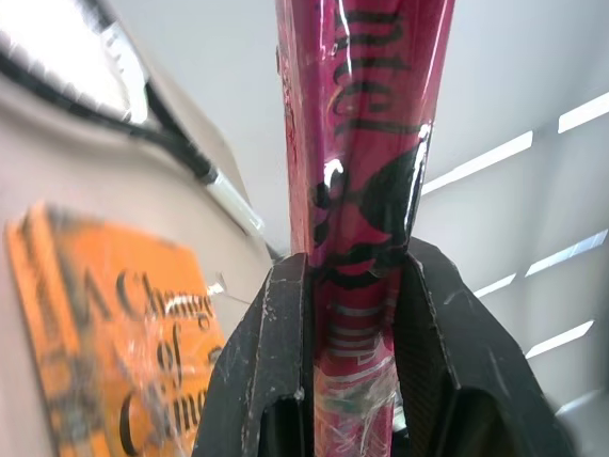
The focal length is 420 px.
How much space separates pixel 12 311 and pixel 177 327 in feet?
0.343

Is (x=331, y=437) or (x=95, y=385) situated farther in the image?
(x=95, y=385)

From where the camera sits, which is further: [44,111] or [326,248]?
[44,111]

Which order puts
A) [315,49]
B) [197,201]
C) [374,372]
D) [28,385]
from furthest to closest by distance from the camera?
[197,201] > [28,385] > [374,372] > [315,49]

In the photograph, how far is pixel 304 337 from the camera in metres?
0.066

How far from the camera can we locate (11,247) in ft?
0.655

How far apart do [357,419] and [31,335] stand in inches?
6.23

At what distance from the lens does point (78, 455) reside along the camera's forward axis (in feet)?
0.554

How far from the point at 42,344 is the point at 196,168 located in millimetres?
331

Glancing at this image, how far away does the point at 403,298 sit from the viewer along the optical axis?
0.076 metres

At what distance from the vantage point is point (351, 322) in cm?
8.2

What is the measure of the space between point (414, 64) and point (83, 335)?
194mm

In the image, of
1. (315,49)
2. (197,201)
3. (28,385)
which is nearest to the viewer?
(315,49)

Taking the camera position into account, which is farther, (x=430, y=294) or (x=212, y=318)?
(x=212, y=318)

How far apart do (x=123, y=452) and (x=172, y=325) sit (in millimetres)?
95

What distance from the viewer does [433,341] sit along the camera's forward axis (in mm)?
62

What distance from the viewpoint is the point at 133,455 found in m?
0.187

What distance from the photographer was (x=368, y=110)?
6.6 cm

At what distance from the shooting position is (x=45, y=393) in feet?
0.579

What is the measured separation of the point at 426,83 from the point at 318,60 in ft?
0.056

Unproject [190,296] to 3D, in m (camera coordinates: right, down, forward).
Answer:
(-0.084, 0.050, 0.312)

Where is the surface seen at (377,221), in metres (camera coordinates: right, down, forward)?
(0.012, -0.001, 0.072)

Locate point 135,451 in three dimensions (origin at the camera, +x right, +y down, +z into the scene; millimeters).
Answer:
(-77, 101, 189)
